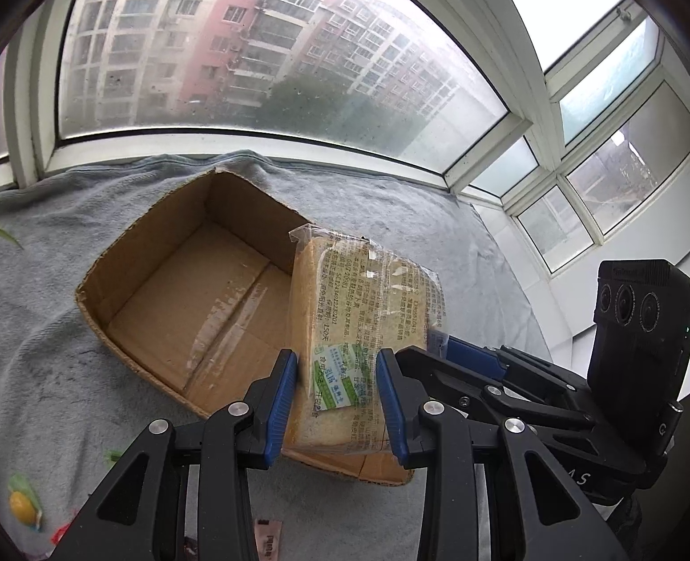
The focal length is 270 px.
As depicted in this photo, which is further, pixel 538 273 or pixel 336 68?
pixel 538 273

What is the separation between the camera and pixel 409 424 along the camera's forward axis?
0.071 metres

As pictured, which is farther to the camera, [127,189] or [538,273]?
[538,273]

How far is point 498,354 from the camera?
0.150 meters

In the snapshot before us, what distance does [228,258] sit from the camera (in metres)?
0.235

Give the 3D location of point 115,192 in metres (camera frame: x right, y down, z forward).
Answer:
(-0.229, -0.090, 0.192)

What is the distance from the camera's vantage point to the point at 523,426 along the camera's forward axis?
63 millimetres

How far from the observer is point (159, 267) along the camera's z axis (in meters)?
0.191

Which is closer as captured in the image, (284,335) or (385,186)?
(284,335)

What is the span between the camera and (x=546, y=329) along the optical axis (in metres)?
1.082

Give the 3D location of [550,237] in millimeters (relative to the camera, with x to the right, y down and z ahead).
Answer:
(1028, -222, 1074)

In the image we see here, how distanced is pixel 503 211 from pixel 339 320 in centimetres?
133.3

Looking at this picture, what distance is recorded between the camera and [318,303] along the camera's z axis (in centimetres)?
12.6

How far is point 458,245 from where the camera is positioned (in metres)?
0.548

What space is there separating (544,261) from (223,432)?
1.494 metres

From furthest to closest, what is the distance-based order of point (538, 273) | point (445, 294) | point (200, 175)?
point (538, 273) > point (445, 294) > point (200, 175)

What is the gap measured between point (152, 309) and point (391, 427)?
0.190 m

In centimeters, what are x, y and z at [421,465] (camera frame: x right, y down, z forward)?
(2.2, 5.3, 6.4)

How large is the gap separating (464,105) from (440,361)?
1.856ft

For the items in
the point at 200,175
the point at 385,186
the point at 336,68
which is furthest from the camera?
the point at 385,186

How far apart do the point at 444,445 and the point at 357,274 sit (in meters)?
0.093

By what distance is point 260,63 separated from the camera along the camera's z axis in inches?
9.25

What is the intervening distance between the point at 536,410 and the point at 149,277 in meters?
0.265
